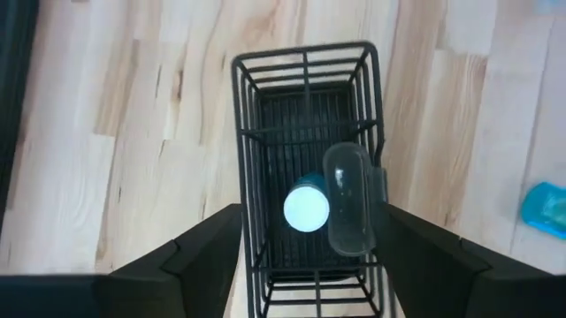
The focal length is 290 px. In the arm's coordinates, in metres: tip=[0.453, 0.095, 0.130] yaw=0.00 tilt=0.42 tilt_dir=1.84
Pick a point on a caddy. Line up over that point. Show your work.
Caddy: pixel (305, 168)
Where the gripper would land: (313, 204)
Offset right in the image ~ -0.008 m
Offset up in the image ~ 0.021 m
Image right, in the arm's axes = (cos(yaw), sin(yaw)) = (cos(0.00), sin(0.00)) = (1.000, 0.000)
Image up, in the arm's axes = (-sin(yaw), cos(yaw)) = (0.000, 1.000)
Move = offset right * image right + offset up * image up = -0.008 * (1.000, 0.000) + 0.021 * (0.000, 1.000) = (-0.008, 0.021) m
Target = tip + move = (0.453, 0.095) + (-0.008, 0.021) = (0.445, 0.116) m
Length of the move = sqrt((-0.008)**2 + 0.021**2) = 0.022 m
Lined up before moving (within 0.02 m)? 0.022 >= 0.02, so no
